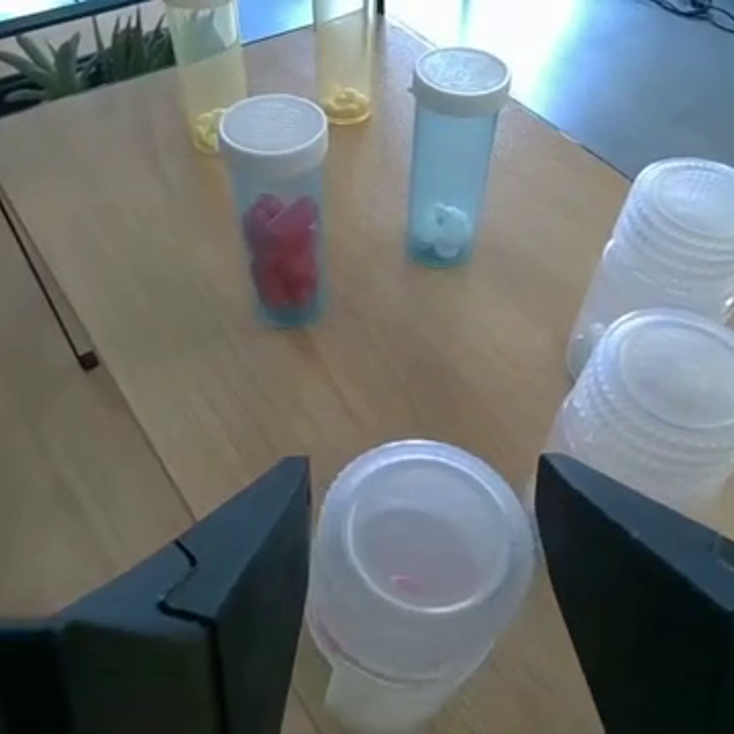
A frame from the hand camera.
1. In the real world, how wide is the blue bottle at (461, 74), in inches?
roughly 0.9 inches
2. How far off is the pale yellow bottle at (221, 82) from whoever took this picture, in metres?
Close to 0.232 metres.
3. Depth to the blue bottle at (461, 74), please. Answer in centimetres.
Roughly 17.2 centimetres from the viewpoint.
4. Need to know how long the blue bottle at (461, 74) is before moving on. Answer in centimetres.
Around 6.4 centimetres, longest side.
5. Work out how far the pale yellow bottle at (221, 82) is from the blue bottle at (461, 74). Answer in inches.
Straight line: 3.9 inches.
